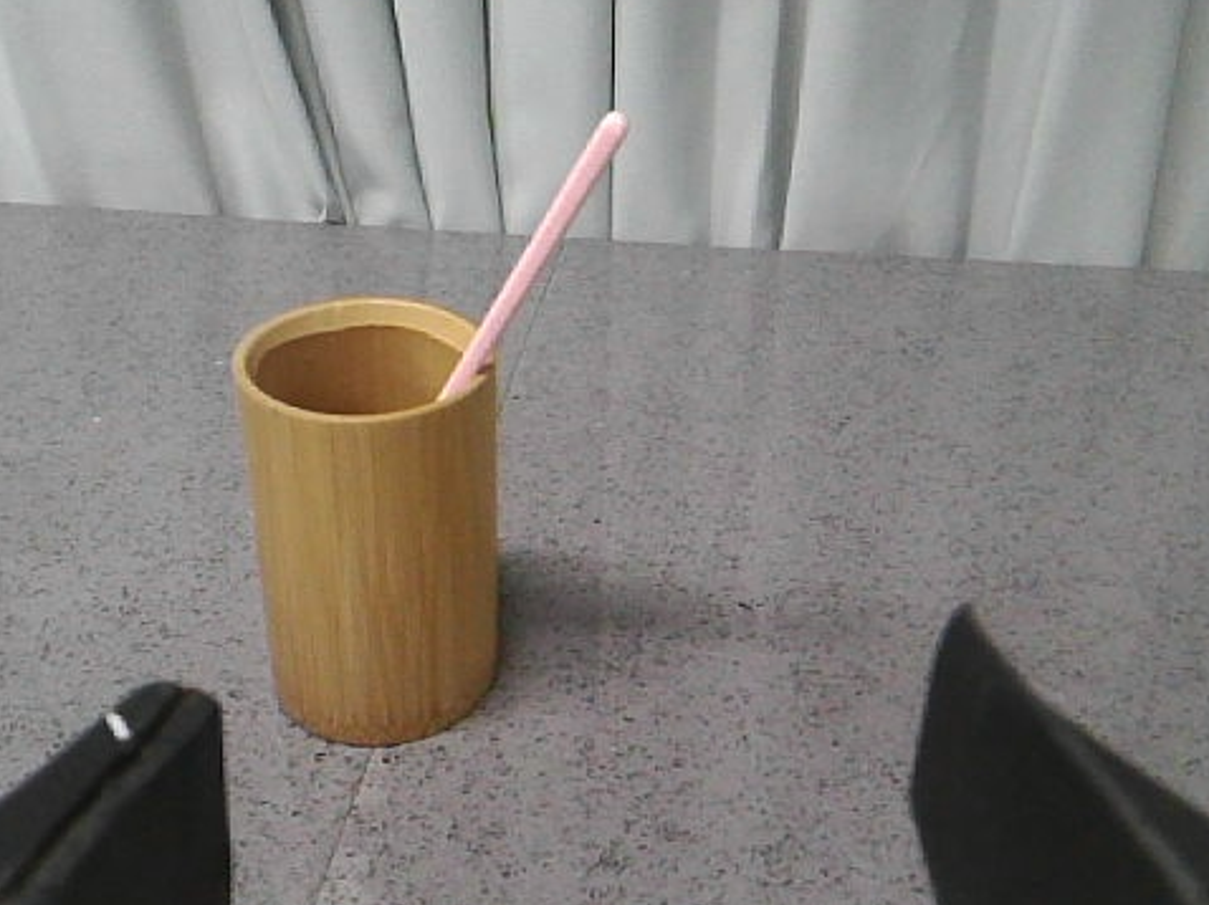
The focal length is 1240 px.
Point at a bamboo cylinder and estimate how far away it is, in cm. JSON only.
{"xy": [370, 471], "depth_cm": 36.4}
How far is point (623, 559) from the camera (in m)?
0.514
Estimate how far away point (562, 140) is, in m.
0.778
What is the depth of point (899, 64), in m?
0.728
